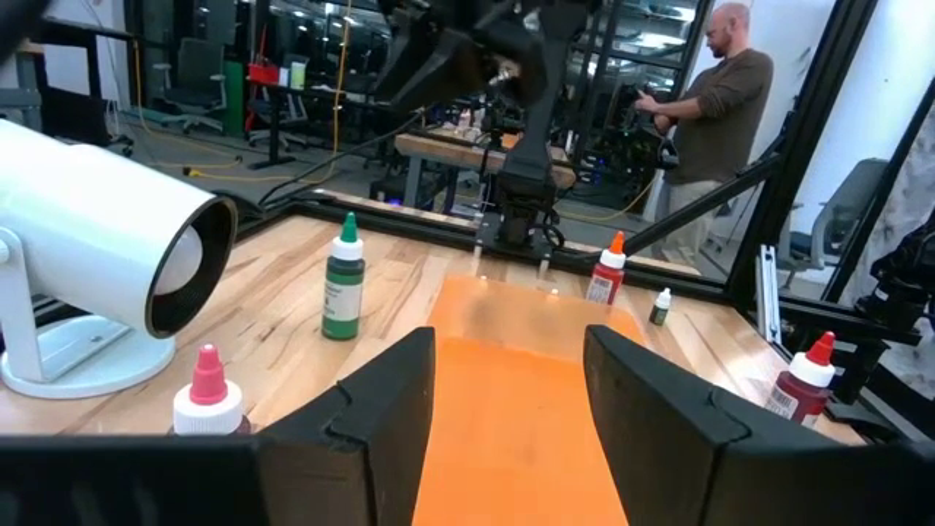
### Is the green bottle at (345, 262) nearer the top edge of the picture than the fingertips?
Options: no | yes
yes

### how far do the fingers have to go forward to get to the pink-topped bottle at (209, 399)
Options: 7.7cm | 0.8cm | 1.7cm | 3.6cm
7.7cm

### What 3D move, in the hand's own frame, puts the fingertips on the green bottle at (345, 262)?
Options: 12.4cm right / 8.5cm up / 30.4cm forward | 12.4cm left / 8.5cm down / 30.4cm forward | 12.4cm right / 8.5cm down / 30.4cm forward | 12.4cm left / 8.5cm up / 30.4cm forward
12.4cm left / 8.5cm down / 30.4cm forward

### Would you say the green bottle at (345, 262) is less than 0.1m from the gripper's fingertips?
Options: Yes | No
No

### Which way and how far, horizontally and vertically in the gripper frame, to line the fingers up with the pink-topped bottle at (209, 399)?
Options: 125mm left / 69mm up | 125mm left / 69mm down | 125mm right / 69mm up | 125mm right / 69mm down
125mm left / 69mm down

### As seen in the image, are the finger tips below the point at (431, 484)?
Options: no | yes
no

